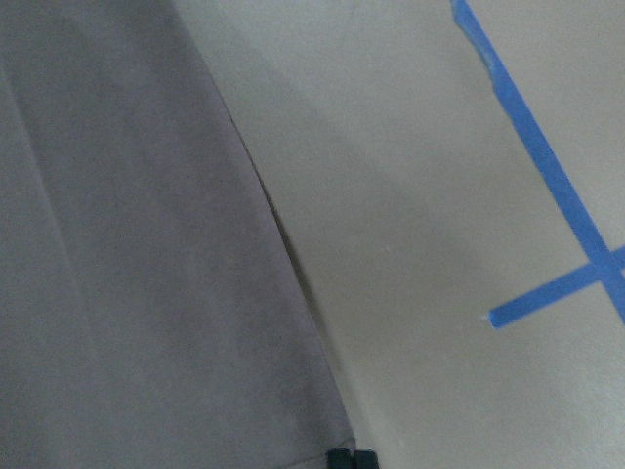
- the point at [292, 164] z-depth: 0.239 m
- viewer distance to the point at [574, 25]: 0.215 m
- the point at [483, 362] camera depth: 0.223 m
